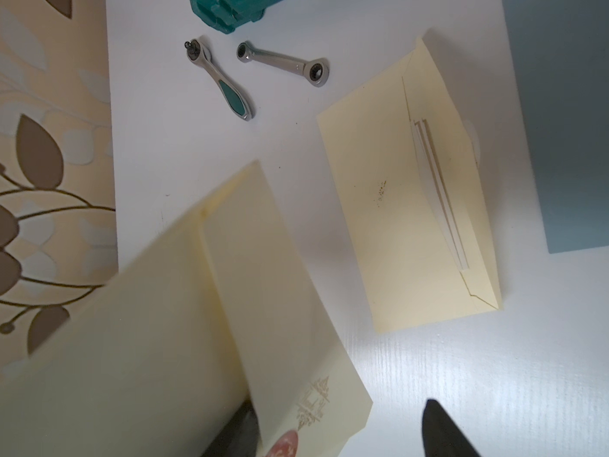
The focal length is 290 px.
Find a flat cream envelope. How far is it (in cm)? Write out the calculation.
Location: (399, 215)
Edge pixels: (381, 73), (448, 319)
Apparent size = sqrt((448 - 381)**2 + (319 - 73)**2) = 255 px
Actual size ~ 21.9 cm
Distance = focal length * actual size / apparent size = 290 * 21.9 / 255 = 24.9 cm
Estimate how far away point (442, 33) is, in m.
0.246
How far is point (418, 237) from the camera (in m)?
0.261
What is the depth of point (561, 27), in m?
0.207
